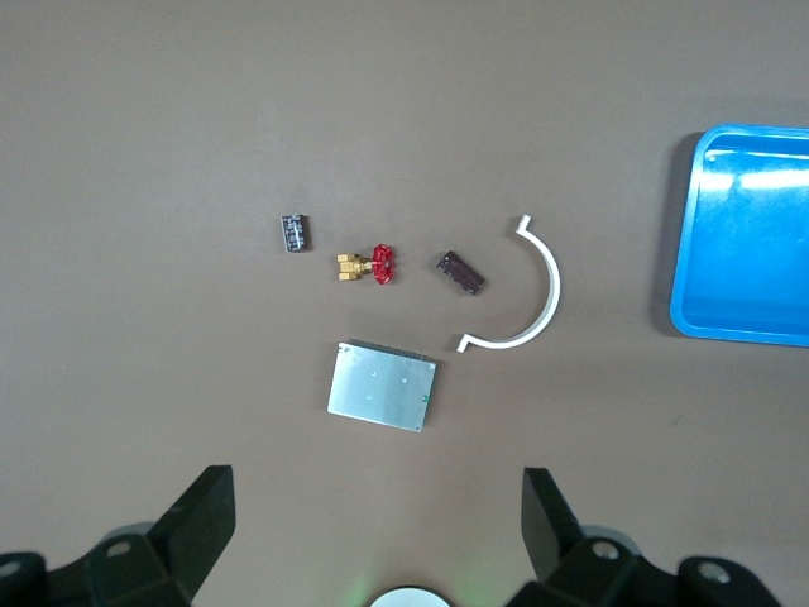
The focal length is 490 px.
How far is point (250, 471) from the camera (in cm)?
72.1
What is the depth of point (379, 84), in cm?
63.4
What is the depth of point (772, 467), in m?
0.676
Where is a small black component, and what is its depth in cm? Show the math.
Position in the image: (453, 266)
Opposite edges: (442, 257), (479, 287)
Size in the image = √((479 − 442)² + (287 − 257)²) = 48 px
True size ≈ 6.3 cm
Depth = focal length × true size ÷ size in the image = 490 × 6.3 ÷ 48 = 64.3 cm
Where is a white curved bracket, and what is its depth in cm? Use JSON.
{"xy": [554, 290], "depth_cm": 63.9}
